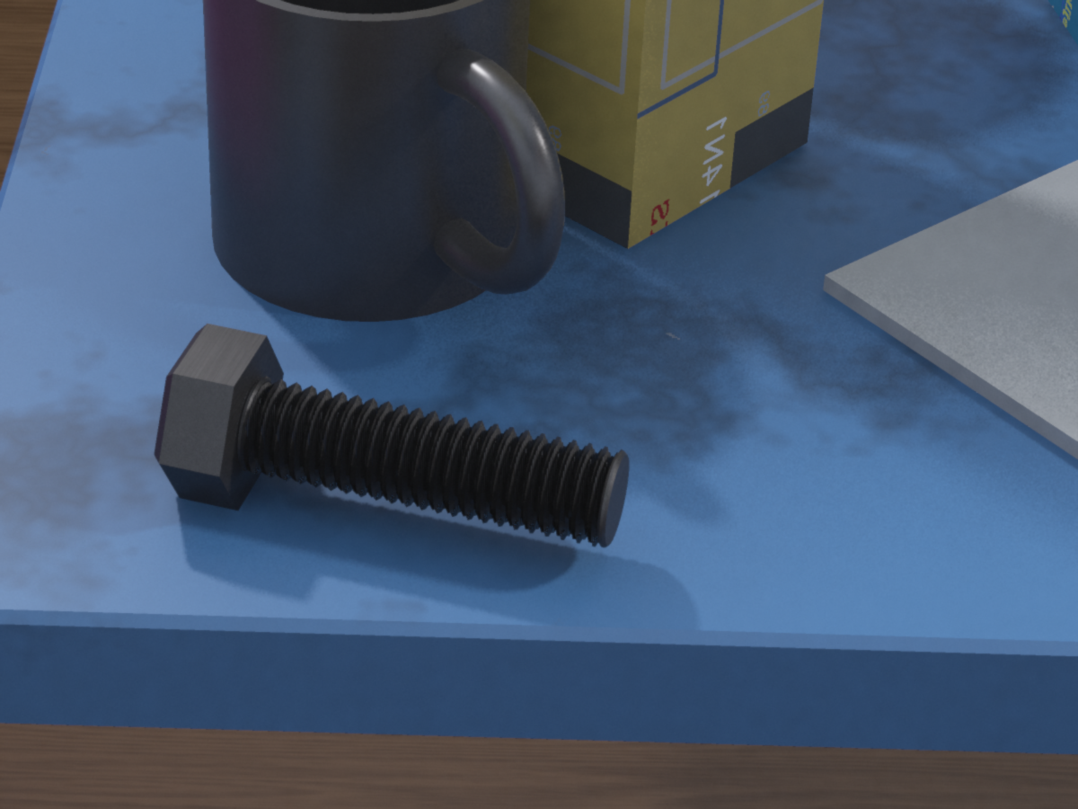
The bolt near <368, 448> — depth in centimeters?
Looks like 52.4 centimeters.
Determine the distance from the mug near <377, 154> to the bolt near <368, 448>. Use centimeters.
7.6 centimeters or so.
depth from camera for the mug near <377, 154>
Use centimeters.
Looks like 56.8 centimeters.
How distant is the spot at <727, 6> from the spot at <875, 723> in centimeters?
About 17.3 centimeters, straight-line.
How far away from the viewer does the spot at <351, 313> sit in centimeters?
The spot at <351, 313> sits about 59.2 centimeters away.
